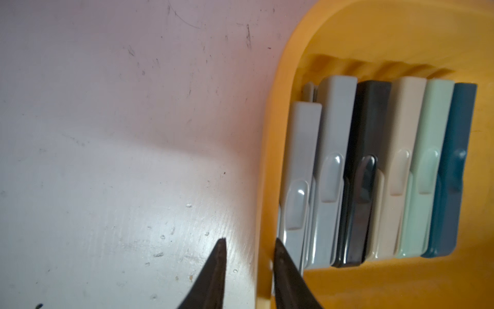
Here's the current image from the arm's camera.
For alignment with the shallow yellow plastic storage box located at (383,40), how should the TCP move sideways and vertically in the tool frame?
1: 8.3 centimetres left, then 9.7 centimetres down
2: 8.3 centimetres right, then 9.7 centimetres down
3: 8.3 centimetres left, then 9.7 centimetres up
4: 8.3 centimetres right, then 9.7 centimetres up
4
how far forward must the claw go to be level with the shallow yellow plastic storage box
1: 3.8 centimetres
2: 6.0 centimetres
2
